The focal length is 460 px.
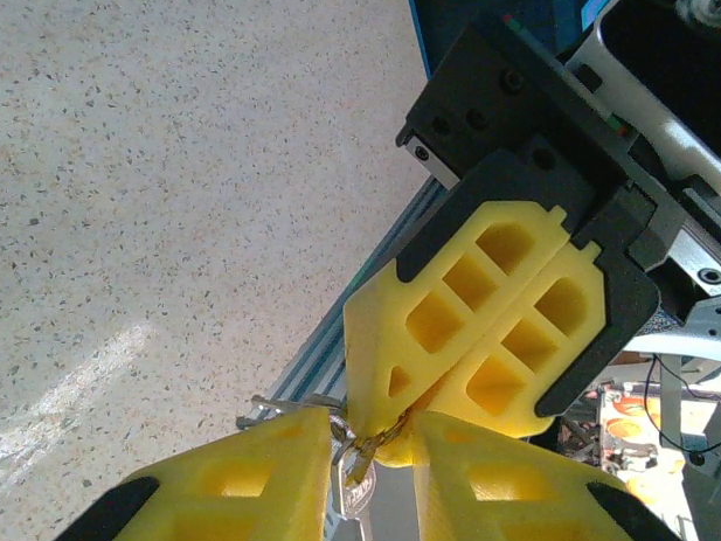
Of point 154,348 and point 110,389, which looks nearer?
point 110,389

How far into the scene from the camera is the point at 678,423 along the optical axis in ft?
2.518

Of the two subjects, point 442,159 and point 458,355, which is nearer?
point 458,355

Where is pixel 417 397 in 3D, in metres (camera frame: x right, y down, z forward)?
(0.012, 0.027, 0.097)

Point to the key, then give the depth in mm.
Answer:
(376, 438), 98 mm

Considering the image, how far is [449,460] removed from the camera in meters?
0.069

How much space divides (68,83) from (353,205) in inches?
10.89

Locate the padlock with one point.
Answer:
[354, 496]

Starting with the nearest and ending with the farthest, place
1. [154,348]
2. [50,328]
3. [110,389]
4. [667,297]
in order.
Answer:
1. [667,297]
2. [50,328]
3. [110,389]
4. [154,348]

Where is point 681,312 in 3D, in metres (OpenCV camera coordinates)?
(0.094, 0.012, 0.131)

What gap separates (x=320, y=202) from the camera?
1.378ft

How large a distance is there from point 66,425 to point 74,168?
0.434 feet

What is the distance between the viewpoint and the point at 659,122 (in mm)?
106

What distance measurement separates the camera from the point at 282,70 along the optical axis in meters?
0.376

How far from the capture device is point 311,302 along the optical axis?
0.406 metres

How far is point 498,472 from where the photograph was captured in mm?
70

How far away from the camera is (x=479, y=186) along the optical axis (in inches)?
3.92

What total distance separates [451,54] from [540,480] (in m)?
0.097

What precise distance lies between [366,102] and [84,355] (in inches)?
14.74
